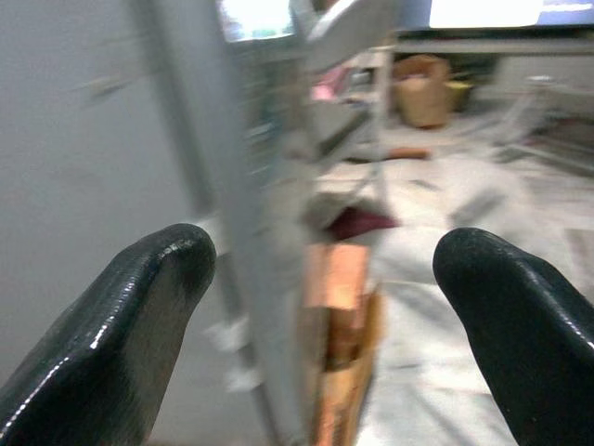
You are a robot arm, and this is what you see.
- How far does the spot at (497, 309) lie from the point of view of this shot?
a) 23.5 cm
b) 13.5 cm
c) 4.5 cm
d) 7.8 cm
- d
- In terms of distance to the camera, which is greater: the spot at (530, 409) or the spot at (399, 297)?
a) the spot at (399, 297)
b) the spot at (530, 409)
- a
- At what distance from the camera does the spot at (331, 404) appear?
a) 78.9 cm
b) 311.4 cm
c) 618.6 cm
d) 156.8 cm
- a
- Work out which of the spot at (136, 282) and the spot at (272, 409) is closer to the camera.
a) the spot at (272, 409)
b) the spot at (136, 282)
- b
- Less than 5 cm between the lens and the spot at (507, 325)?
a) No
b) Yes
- a
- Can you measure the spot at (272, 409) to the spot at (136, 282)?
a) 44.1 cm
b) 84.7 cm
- a
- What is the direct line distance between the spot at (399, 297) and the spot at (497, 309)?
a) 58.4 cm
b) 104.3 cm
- b
